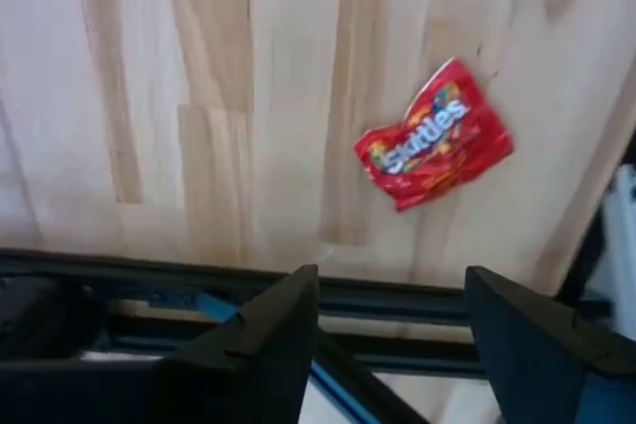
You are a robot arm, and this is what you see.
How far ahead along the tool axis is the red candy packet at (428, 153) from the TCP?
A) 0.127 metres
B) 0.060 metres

A

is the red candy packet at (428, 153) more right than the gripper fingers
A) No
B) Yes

B

